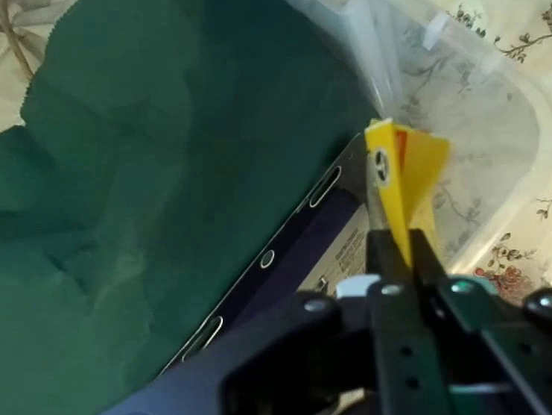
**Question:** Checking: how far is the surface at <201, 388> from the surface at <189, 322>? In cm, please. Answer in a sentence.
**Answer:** Measured in 3D, the distance from the surface at <201, 388> to the surface at <189, 322> is 24.1 centimeters.

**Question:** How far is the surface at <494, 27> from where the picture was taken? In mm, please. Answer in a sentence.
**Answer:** In camera coordinates, the surface at <494, 27> has a depth of 447 millimeters.

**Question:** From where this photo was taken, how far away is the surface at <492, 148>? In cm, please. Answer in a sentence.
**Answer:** The surface at <492, 148> has a depth from the camera of 44.6 centimeters.

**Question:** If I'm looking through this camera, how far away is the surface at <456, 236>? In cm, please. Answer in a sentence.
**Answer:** The estimated depth of the surface at <456, 236> from the camera is 45.7 centimeters.

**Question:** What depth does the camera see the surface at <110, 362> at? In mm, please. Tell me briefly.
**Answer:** The depth of the surface at <110, 362> is 314 millimeters.

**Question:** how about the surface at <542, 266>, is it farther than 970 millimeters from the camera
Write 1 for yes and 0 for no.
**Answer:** 0

